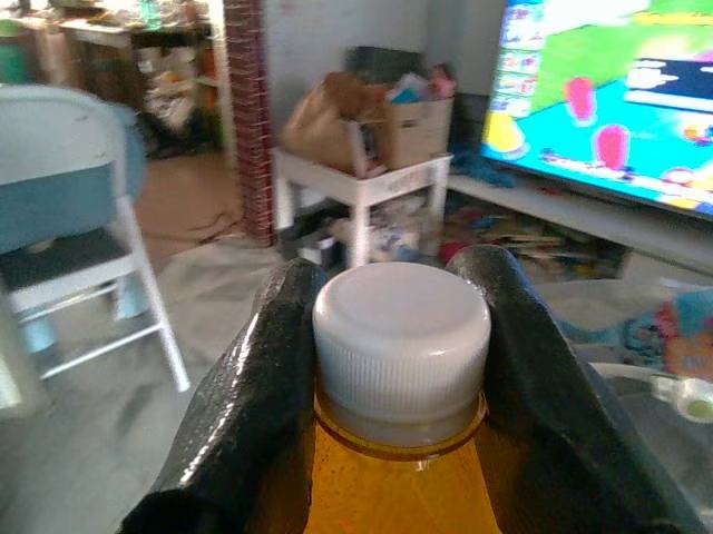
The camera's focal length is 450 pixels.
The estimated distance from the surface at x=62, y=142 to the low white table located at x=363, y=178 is 77.2 centimetres.
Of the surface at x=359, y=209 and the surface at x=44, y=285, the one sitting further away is the surface at x=359, y=209.
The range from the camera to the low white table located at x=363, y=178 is 133.6 centimetres.
